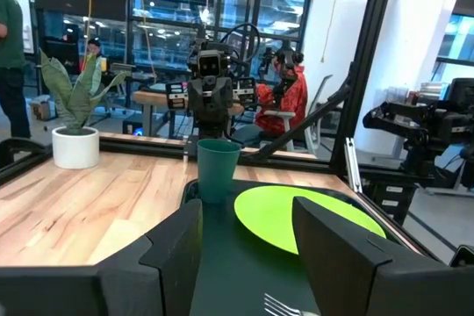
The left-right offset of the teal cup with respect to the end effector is 3 centimeters left.
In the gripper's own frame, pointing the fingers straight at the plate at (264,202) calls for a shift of 7 centimeters right and 20 centimeters down.
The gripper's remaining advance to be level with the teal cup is 38 centimeters.
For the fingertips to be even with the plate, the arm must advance 39 centimeters.
